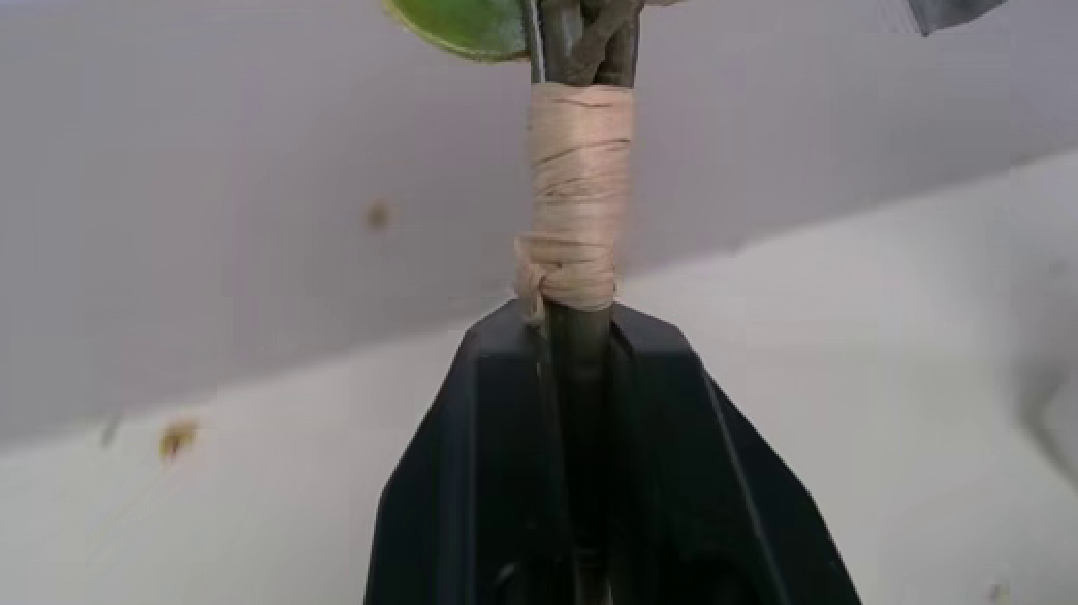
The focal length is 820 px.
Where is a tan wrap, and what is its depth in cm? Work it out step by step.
Location: (573, 193)
Edge pixels: (566, 305), (586, 87)
Apparent size = √((586 − 566)² + (305 − 87)²) = 219 px
Physical size ≈ 2.3 cm
Depth = focal length × physical size ÷ apparent size = 820 × 2.3 ÷ 219 = 8.6 cm
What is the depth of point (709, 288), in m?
0.342
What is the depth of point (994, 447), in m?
0.279
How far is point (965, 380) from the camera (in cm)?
30.0
